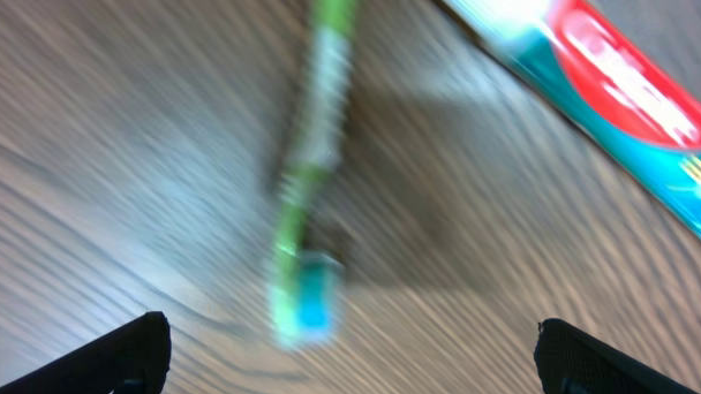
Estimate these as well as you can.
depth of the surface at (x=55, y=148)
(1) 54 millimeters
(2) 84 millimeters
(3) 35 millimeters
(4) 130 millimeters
(4)
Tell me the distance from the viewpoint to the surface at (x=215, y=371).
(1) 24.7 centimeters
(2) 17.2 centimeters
(2)
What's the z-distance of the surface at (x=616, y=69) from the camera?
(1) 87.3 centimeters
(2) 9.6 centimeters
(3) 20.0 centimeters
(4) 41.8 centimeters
(2)
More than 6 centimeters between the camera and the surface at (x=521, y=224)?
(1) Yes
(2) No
(1)
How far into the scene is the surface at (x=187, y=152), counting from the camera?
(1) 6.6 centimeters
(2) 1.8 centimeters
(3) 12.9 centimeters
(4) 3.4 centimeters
(3)
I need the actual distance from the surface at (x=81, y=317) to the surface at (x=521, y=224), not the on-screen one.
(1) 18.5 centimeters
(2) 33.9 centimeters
(1)
